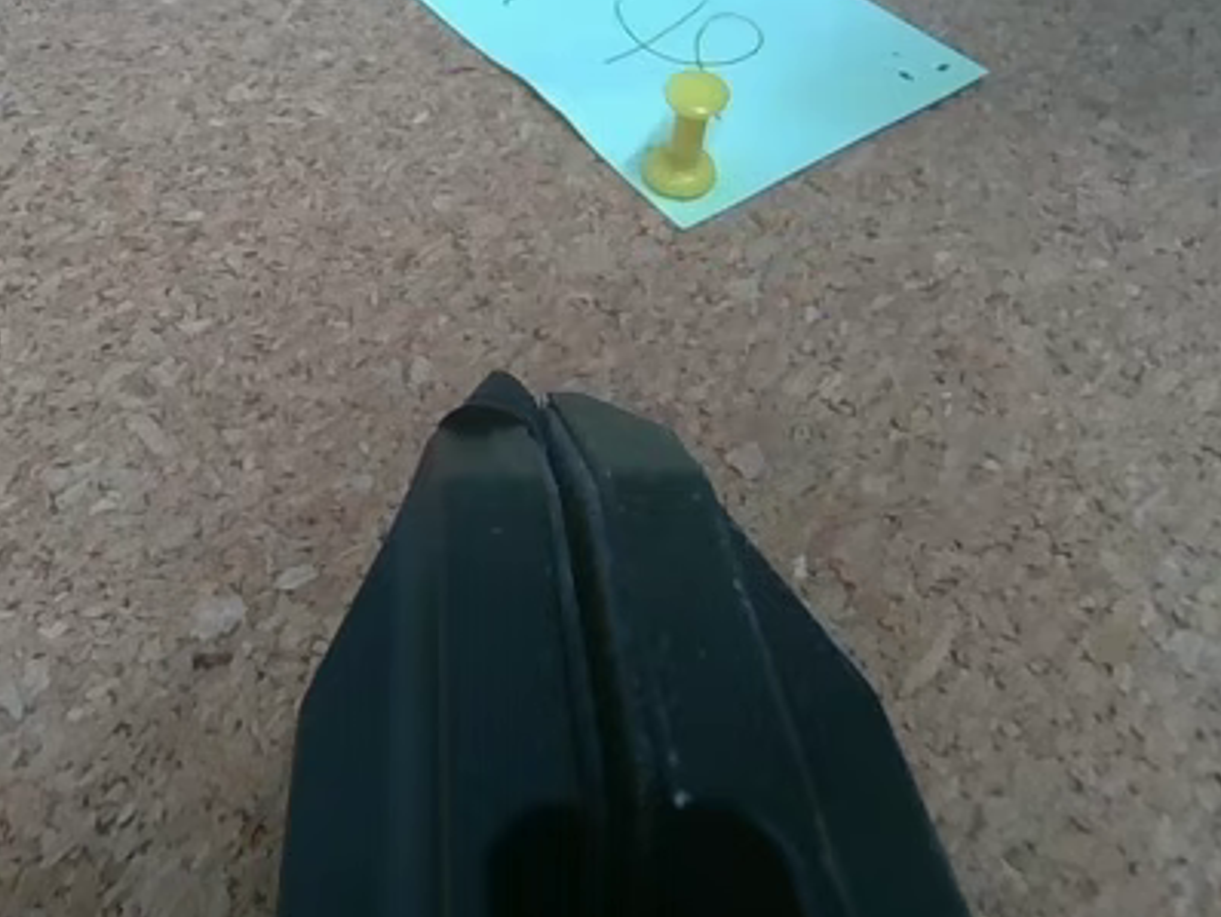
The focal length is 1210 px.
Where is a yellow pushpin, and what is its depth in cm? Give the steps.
Position in the image: (679, 173)
Endpoints: (674, 198), (697, 68)
Apparent span = √((697 - 674)² + (198 - 68)²) = 132 px
True span ≈ 1.4 cm
Distance from the camera = focal length · true span / apparent span = 1210 · 1.4 / 132 = 12.8 cm
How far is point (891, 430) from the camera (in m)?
0.110
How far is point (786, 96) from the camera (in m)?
0.142
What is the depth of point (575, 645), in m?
0.068
